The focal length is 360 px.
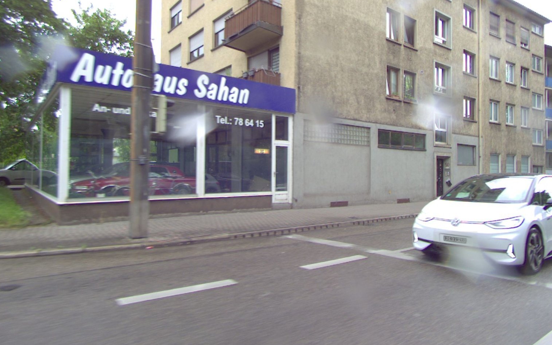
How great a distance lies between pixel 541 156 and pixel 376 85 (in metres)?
26.4

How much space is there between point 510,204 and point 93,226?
903 centimetres

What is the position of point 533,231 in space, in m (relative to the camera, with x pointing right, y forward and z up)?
(3.89, 5.68, -0.85)

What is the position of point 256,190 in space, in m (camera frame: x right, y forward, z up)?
(-0.82, 14.95, -0.72)

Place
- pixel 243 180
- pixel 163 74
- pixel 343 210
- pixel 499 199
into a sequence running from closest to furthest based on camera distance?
pixel 499 199
pixel 163 74
pixel 343 210
pixel 243 180

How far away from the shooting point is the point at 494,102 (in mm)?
25547

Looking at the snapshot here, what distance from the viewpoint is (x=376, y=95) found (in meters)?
17.3

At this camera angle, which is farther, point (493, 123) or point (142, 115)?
point (493, 123)

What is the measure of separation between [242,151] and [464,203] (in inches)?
463

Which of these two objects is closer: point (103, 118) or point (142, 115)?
point (142, 115)

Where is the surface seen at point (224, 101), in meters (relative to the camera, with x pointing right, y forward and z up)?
(-1.75, 11.87, 2.27)

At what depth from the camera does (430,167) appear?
20.3m

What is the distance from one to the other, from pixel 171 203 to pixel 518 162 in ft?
87.6

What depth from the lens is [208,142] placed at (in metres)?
19.4

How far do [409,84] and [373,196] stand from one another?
6.51 m

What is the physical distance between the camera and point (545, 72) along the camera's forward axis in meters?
35.0

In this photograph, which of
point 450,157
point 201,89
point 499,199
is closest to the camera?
point 499,199

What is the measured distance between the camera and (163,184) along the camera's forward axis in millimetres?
11790

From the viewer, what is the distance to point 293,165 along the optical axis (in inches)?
553

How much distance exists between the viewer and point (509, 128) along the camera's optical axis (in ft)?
86.8

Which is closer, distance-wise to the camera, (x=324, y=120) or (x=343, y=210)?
(x=343, y=210)

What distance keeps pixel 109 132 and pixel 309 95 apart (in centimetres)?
1140

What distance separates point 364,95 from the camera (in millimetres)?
16776
